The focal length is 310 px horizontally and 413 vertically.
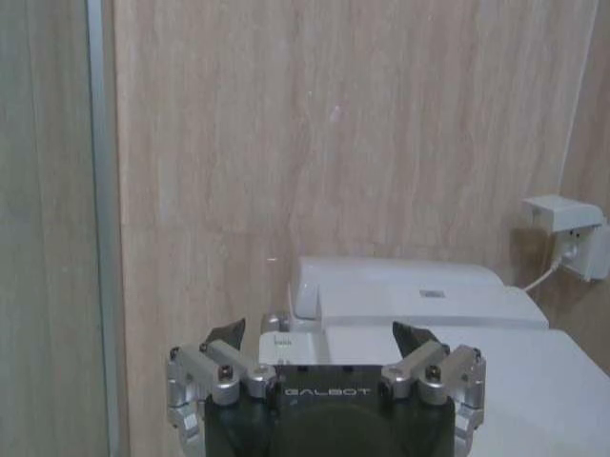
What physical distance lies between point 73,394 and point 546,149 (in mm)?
1130

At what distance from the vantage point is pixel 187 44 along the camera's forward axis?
0.62 m

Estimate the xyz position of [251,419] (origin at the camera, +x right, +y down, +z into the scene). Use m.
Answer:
(-0.021, 0.052, 0.116)

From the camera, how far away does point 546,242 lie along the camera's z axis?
0.77 meters

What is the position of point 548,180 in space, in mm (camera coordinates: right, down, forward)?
(594, -105, 747)

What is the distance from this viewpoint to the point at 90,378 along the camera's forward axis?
0.61 meters

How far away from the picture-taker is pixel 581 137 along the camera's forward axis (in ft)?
2.36

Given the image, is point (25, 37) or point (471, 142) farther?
point (471, 142)

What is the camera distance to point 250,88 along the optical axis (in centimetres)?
63.8

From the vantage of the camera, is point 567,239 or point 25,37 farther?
point 567,239

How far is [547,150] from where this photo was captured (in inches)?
29.01

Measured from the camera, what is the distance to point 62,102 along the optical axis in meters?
0.55

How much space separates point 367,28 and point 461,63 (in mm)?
226

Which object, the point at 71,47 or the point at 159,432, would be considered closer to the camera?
the point at 71,47

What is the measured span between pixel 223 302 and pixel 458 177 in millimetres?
584

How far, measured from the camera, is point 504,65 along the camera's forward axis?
69.8cm

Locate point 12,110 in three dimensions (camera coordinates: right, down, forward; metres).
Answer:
(-0.528, -0.171, 0.550)

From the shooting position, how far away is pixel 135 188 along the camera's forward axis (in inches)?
24.95

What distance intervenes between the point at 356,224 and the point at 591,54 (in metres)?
0.62

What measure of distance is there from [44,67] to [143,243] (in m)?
0.29

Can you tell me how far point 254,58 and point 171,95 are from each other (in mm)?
180
